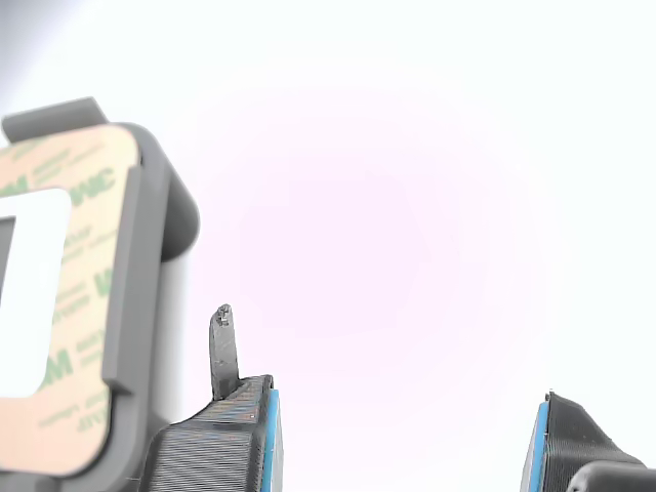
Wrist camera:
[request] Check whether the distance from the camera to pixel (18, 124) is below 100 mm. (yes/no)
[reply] No.
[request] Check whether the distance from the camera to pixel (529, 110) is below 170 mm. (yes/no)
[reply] No.
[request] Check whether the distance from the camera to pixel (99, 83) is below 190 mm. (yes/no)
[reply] No.
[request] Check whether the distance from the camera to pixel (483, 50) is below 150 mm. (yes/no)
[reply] No.
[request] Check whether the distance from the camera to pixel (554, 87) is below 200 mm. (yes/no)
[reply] No.
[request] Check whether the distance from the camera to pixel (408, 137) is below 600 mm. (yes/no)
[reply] Yes.
